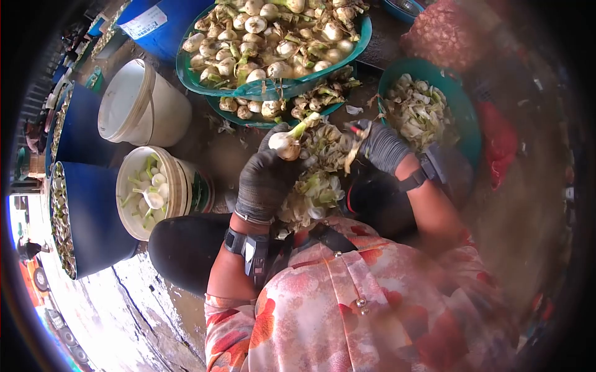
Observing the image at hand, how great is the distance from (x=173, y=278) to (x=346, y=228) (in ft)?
1.149

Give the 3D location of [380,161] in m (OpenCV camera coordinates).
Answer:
(0.141, -0.049, 0.307)

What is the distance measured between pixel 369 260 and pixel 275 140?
0.224m

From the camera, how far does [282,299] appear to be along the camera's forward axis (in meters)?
0.204

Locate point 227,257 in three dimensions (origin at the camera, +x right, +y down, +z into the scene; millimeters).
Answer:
(-118, 111, 285)

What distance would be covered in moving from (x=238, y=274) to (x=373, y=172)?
49.7 centimetres

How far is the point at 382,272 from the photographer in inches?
8.03

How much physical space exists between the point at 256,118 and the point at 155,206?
418 mm

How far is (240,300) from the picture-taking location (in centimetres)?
27.0

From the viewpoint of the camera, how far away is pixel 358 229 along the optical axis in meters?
0.366

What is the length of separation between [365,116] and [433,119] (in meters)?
0.288

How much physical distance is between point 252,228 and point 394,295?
226 millimetres

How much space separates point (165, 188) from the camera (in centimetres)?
47.9

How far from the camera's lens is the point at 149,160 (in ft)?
1.703

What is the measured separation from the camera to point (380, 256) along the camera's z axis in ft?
0.745

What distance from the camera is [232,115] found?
56.7 cm

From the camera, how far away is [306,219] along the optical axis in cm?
69.1

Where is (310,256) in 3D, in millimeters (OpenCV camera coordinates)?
(18, 112, 304)
